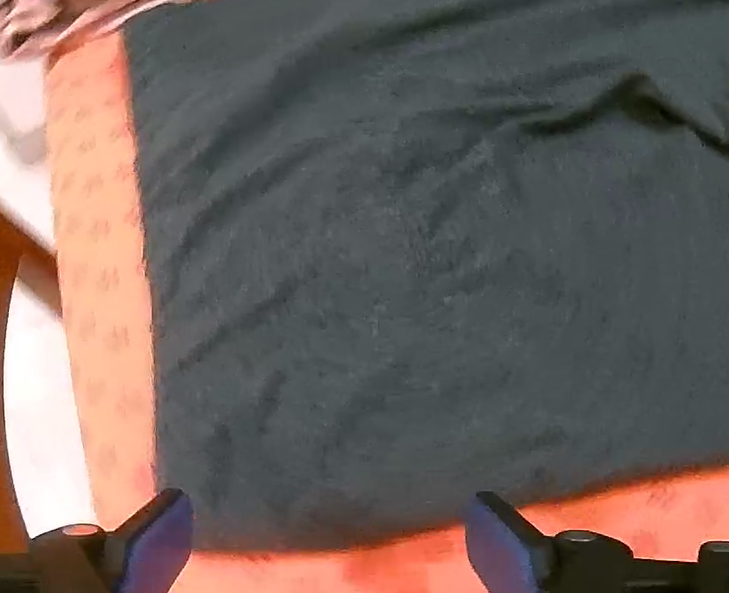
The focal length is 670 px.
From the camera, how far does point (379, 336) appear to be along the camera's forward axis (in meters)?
0.23

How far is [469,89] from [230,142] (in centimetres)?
10.6

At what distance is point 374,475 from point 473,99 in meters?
0.17

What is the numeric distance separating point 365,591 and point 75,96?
0.945 ft

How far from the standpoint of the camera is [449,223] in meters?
0.25

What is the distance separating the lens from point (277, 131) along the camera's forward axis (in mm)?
279

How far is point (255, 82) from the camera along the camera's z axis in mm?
287

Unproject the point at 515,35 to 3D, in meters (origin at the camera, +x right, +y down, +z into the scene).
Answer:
(0.073, -0.126, 0.299)

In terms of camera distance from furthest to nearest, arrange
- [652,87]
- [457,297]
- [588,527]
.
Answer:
[652,87] > [457,297] > [588,527]

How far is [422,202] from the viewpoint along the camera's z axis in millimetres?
255

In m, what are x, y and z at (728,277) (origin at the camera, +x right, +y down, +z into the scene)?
(0.139, -0.009, 0.228)

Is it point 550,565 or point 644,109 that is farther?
point 644,109

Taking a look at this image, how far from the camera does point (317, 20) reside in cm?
30.6

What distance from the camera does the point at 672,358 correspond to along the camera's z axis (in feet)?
0.70

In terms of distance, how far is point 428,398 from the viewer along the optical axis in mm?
214

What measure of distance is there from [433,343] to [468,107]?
0.363 feet

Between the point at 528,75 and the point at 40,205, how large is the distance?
1.32 m

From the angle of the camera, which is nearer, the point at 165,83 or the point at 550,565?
the point at 550,565

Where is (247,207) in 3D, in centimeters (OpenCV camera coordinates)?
(-4.6, -3.6, 26.1)

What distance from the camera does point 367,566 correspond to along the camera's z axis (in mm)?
196

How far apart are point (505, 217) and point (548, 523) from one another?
0.11m

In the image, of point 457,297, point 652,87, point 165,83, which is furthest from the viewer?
point 165,83

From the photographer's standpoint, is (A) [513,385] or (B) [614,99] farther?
(B) [614,99]
